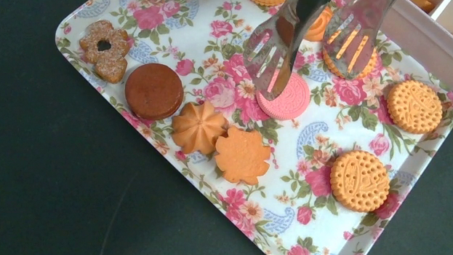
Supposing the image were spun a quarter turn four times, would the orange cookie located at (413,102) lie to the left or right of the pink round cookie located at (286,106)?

Right.

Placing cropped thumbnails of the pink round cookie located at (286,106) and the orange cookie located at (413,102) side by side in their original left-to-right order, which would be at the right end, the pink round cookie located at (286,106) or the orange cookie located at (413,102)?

The orange cookie.

